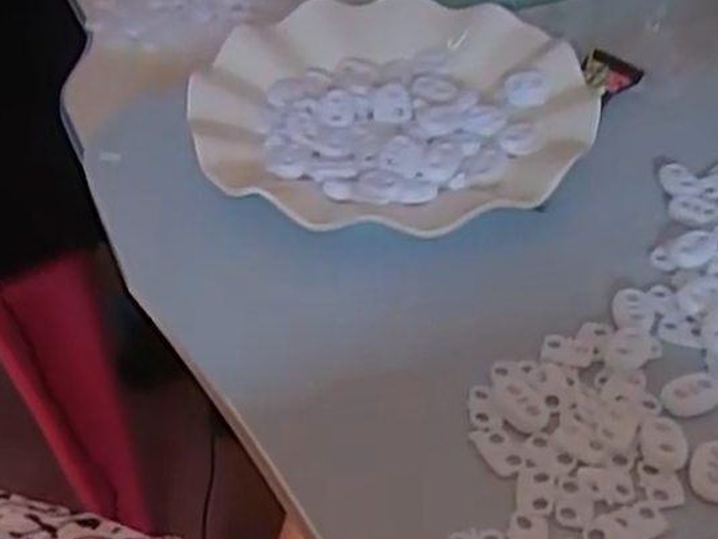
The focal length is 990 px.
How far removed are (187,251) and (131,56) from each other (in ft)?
1.054

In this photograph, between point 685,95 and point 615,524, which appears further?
point 685,95

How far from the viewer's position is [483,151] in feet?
1.425

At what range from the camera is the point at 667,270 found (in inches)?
15.53

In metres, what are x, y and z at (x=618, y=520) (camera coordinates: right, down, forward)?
(0.081, 0.079, 0.310)

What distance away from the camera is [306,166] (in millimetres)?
425

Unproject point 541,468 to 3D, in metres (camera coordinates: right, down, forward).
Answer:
(0.060, 0.066, 0.326)

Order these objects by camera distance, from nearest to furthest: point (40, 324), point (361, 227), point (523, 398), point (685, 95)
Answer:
point (523, 398)
point (361, 227)
point (685, 95)
point (40, 324)

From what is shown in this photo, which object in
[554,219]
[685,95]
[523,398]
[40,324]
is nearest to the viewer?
[523,398]

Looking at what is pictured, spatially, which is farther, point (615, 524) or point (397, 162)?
point (397, 162)

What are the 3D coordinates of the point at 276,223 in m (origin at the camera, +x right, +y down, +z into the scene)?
(-0.033, -0.019, 0.400)

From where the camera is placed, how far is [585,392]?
34.9cm

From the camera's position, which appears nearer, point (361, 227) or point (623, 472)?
point (623, 472)

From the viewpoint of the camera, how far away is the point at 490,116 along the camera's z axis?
0.448m

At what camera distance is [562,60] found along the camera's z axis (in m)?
0.471

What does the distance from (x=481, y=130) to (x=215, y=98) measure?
127mm

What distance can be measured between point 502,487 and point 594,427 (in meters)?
0.040

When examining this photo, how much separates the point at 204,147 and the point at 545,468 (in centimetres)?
20.1

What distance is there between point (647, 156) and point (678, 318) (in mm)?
105

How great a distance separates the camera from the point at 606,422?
1.103 ft

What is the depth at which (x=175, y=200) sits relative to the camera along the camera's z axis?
0.431 meters

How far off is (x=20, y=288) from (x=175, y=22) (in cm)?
30.2

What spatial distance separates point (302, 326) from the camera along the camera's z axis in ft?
1.470
